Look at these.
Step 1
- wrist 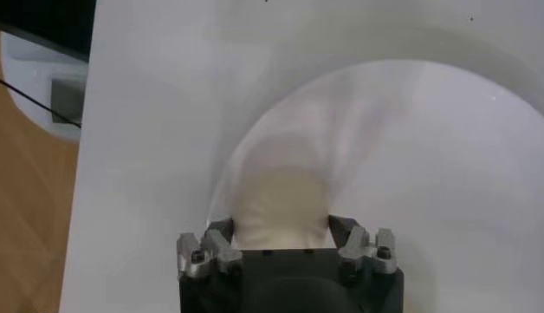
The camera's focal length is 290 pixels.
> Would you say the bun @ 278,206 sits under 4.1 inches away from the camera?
No
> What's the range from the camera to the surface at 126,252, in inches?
Approximately 10.2 inches
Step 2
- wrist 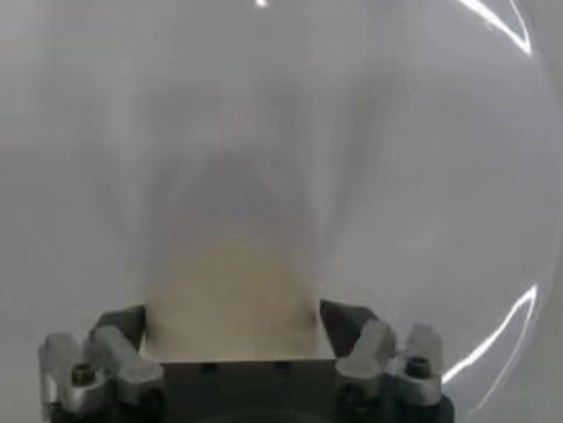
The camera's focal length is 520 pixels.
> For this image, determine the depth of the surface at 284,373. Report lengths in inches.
Approximately 6.5 inches
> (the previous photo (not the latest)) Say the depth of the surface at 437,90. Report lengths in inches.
Approximately 9.3 inches
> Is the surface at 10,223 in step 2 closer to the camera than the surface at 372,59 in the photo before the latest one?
Yes
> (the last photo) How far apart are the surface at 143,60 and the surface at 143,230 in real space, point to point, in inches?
Approximately 3.2 inches
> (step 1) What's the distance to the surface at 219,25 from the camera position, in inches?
Approximately 10.6 inches
